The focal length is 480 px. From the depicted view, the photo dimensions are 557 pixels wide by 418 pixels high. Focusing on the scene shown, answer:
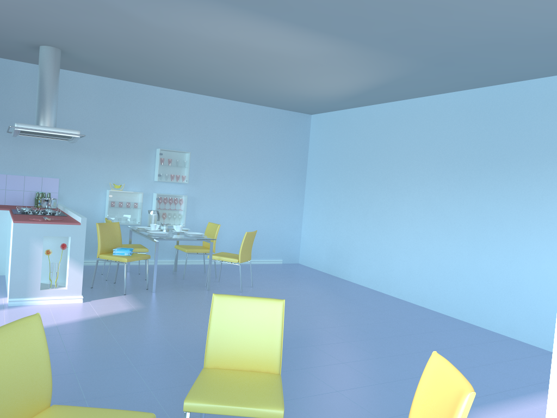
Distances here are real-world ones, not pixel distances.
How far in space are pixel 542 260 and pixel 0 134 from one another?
6063 mm

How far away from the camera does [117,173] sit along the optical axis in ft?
21.4

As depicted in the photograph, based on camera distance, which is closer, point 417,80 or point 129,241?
point 417,80

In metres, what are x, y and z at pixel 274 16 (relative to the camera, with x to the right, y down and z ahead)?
(-0.03, -1.44, 3.60)

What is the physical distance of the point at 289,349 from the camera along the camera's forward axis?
3.71 meters

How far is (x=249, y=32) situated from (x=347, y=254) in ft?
12.5

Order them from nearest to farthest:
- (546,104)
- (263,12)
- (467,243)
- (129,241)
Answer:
(263,12) → (546,104) → (467,243) → (129,241)

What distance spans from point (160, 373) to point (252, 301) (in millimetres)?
1155

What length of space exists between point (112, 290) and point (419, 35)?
12.7 ft

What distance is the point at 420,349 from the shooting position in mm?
3983

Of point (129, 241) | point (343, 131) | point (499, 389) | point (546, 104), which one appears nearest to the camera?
point (499, 389)

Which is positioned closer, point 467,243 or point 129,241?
point 467,243

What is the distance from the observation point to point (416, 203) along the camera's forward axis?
5.77 metres

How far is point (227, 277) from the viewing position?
6396 mm

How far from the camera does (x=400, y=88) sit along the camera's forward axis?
560cm

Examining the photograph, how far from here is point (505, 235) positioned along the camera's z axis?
15.4 feet

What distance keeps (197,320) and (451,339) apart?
2.29 m

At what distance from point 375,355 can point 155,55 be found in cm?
364

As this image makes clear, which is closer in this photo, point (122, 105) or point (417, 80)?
point (417, 80)

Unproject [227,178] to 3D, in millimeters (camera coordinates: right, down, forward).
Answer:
(-776, -461, 7363)

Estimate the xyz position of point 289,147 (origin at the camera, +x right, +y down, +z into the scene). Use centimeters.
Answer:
(18, -101, 788)

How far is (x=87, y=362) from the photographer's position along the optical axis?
311 centimetres

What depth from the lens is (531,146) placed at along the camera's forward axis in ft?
15.2
